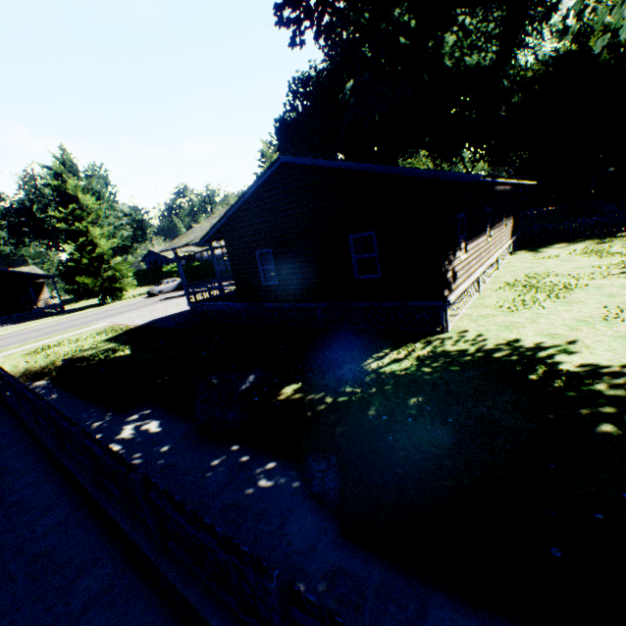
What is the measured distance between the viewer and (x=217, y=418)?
8.16 meters

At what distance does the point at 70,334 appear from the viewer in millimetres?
22530

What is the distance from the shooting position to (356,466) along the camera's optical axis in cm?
526

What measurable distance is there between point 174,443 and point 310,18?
11119 mm

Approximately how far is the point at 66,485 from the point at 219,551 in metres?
7.30

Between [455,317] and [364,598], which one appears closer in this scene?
[364,598]

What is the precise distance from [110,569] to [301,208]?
11165 mm

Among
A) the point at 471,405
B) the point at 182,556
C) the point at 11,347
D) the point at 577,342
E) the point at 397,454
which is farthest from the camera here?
the point at 11,347

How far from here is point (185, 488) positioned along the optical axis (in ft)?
22.7

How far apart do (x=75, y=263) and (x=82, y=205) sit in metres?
6.96

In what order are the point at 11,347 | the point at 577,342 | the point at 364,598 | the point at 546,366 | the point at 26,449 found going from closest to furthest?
the point at 364,598
the point at 546,366
the point at 577,342
the point at 26,449
the point at 11,347

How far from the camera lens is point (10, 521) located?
6.91m

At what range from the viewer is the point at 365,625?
3965mm

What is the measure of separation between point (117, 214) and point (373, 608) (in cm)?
6342

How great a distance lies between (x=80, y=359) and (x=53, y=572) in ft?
40.4

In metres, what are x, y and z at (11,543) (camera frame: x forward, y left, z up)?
(6.31, 6.06, -4.62)

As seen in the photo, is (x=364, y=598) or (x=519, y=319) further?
(x=519, y=319)

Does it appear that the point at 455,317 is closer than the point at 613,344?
No

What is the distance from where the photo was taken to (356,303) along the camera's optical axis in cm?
1173

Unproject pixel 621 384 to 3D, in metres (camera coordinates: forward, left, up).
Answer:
(6.08, -5.97, -1.38)

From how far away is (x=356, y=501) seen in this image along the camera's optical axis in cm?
512

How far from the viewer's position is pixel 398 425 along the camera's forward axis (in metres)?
6.11

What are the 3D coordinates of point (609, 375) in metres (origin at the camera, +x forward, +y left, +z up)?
(6.42, -6.07, -1.27)
